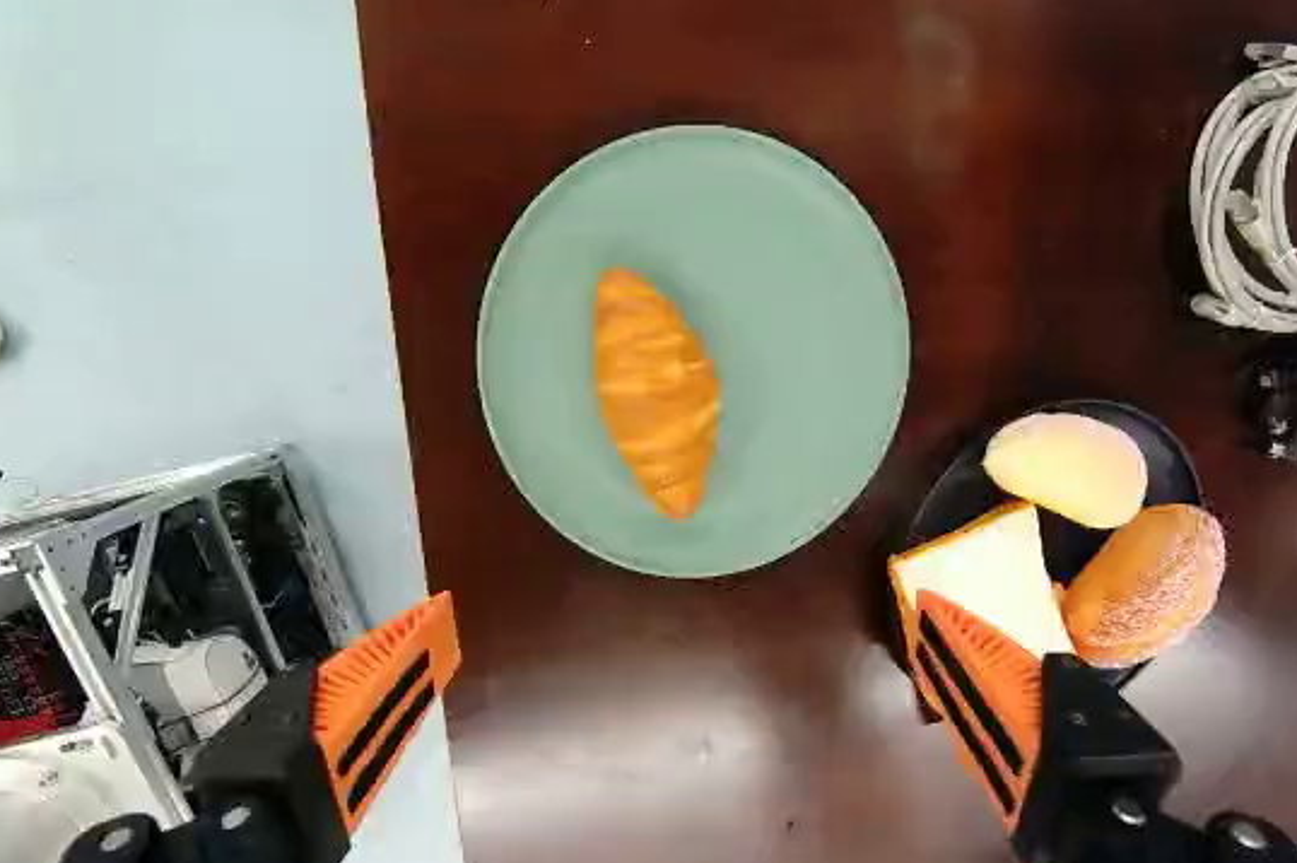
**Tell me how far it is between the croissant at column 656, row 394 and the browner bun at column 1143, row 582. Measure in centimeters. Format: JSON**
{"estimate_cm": 34.5}

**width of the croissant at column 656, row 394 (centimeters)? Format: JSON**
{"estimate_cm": 6.7}

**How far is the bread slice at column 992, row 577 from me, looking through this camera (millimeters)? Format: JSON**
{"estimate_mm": 373}

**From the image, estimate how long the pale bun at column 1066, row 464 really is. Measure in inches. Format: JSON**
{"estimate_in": 4.0}

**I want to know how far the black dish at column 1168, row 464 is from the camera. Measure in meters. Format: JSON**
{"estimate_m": 0.418}

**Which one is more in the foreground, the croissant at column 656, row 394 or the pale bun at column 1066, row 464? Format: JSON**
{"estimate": "croissant"}

